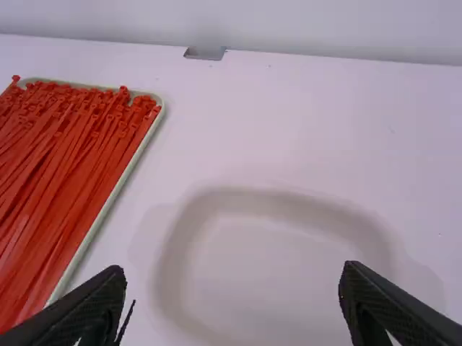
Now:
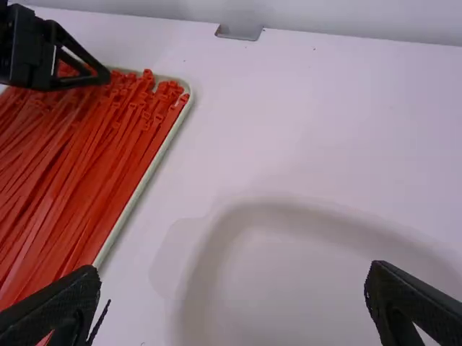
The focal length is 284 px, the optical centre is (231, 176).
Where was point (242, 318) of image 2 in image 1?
[211, 288]
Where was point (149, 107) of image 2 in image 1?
[125, 118]
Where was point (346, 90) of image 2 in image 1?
[297, 98]
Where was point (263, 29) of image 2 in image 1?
[226, 51]
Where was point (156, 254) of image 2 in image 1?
[134, 242]
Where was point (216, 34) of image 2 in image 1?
[185, 55]
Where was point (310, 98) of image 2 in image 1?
[266, 105]
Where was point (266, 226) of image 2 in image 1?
[230, 210]
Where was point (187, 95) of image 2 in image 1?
[159, 107]
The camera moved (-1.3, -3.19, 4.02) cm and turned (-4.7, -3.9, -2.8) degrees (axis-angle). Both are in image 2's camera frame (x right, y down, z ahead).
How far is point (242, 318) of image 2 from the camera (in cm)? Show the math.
Same point in image 1: (211, 288)
Lens distortion: small
With the camera's turn undone = (211, 288) rotated by (4.7, 3.9, 2.8) degrees = (226, 261)
Disparity in y = 261 - 318 = -57 px
Pixels from centre = 261 - 176 = 85 px
Depth = (focal length * move down - pixels from centre * move ahead) / disparity = (284 * (-3.19) - 85 * 4.02) / (-57) = (-905.96 - 341.7) / (-57) = -1247.66 / (-57) = 21.9 cm
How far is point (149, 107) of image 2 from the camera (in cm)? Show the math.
Same point in image 1: (125, 118)
Lens distortion: small
With the camera's turn undone = (125, 118) rotated by (4.7, 3.9, 2.8) degrees = (148, 90)
Disparity in y = 90 - 107 = -17 px
Pixels from centre = 90 - 176 = -86 px
Depth = (focal length * move down - pixels from centre * move ahead) / disparity = (284 * (-3.19) - (-86) * 4.02) / (-17) = (-905.96 - (-345.72)) / (-17) = -560.24 / (-17) = 33.0 cm
